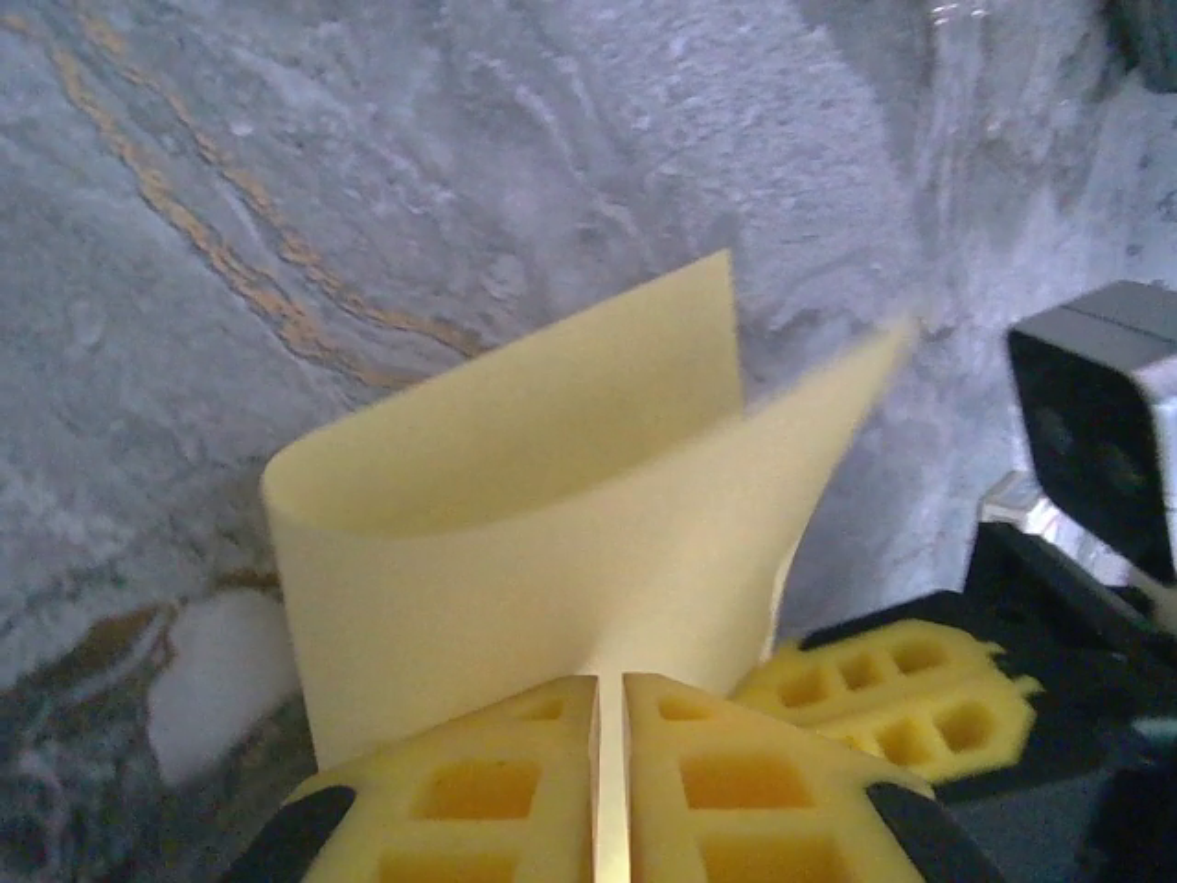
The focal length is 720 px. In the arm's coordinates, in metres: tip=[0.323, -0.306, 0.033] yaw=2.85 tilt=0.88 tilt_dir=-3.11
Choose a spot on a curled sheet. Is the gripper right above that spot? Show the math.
Curled sheet: pixel (534, 497)
Going straight down, the gripper lands at: (526, 673)
Offset right in the image ≈ 0.002 m
Offset up in the image ≈ 0.026 m
Image right, in the arm's axes = (cos(yaw), sin(yaw)) = (cos(2.85), sin(2.85)) = (-0.958, 0.287)
Image up, in the arm's axes = (-sin(yaw), cos(yaw)) = (-0.287, -0.958)
Move = offset right × image right + offset up × image up = 0.002 × (-0.958, 0.287) + 0.026 × (-0.287, -0.958) = (-0.009, -0.024) m
Goal = tip + move = (0.323, -0.306) + (-0.009, -0.024) = (0.314, -0.330) m
Length of the move = √((-0.009)² + (-0.024)²) = 0.026 m
Lined up (within 0.02 m)? 0.026 ≥ 0.02, so no
